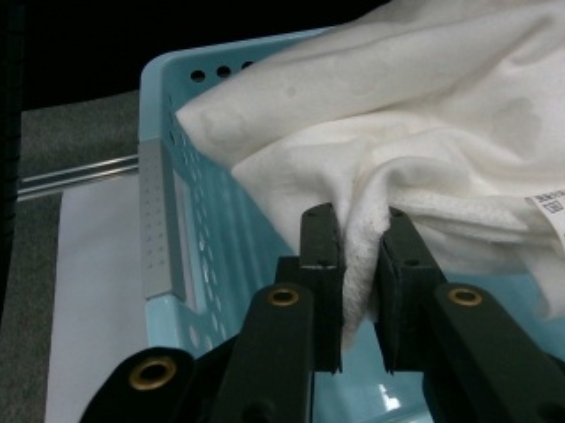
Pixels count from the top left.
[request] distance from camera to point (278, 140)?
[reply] Looks like 122 millimetres.
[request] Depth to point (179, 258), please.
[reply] It's about 161 millimetres away.
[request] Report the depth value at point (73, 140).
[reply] Around 1240 millimetres.
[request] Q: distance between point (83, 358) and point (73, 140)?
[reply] Close to 1194 millimetres.
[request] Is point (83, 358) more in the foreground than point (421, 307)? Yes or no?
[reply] No.
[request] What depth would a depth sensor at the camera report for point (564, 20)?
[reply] Roughly 90 millimetres from the viewpoint.
